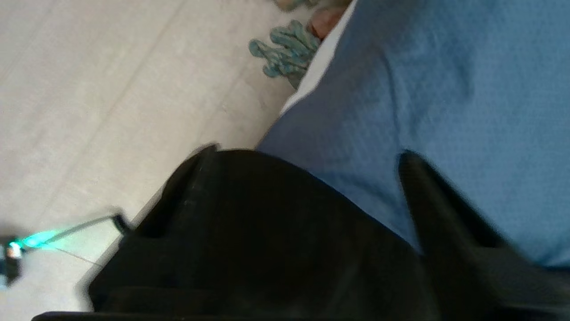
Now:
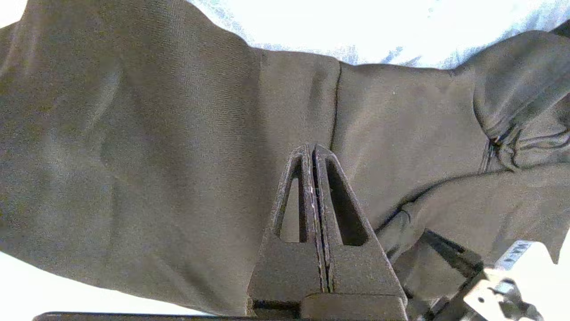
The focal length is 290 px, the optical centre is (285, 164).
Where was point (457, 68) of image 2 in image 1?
out of view
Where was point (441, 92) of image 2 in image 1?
out of view
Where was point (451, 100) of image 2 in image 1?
out of view
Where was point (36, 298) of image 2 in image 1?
out of view
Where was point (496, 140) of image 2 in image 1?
out of view
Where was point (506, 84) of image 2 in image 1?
out of view
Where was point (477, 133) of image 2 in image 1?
out of view
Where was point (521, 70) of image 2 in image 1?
out of view
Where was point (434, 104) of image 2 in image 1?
out of view
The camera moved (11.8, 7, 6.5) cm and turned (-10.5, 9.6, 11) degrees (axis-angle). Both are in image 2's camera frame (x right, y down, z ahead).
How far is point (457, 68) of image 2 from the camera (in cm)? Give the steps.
Same point in image 1: out of view, so can't triangulate
Depth by eye ≈ 29.2 cm
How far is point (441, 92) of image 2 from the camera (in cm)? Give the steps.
Same point in image 1: out of view, so can't triangulate
Depth by eye ≈ 28.1 cm
